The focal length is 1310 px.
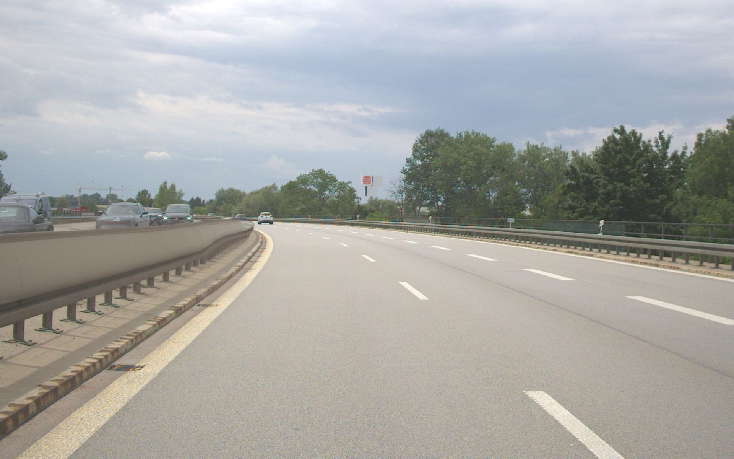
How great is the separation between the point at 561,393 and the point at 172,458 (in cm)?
399

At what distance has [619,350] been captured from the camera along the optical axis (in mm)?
14023

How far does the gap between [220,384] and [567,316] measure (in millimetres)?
8221

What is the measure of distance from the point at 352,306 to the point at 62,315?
6.82m

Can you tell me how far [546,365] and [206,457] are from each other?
5.42 metres

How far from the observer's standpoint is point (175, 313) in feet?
57.9

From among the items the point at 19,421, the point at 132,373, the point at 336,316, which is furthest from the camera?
the point at 336,316

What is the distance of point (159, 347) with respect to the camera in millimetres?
14303

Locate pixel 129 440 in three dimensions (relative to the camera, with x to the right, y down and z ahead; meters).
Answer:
(-1.52, 1.39, 8.48)

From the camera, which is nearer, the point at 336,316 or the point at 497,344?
the point at 497,344

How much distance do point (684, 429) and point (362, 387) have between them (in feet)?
9.89

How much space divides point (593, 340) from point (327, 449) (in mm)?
7603

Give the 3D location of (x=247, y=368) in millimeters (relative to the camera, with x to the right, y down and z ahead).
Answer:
(-1115, 1357, 12494)

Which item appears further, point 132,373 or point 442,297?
point 442,297

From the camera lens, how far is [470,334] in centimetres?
1571

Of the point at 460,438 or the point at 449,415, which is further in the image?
the point at 449,415

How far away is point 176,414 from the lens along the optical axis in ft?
31.4

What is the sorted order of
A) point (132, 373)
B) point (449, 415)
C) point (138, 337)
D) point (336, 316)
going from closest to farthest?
point (449, 415)
point (132, 373)
point (138, 337)
point (336, 316)

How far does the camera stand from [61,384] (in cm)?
1037

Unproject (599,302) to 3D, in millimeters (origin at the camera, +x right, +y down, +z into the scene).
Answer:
(3805, 1255, 21241)

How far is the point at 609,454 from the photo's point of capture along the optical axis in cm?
804

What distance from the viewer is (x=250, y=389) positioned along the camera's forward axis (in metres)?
10.9

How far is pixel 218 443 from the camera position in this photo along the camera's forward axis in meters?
8.40
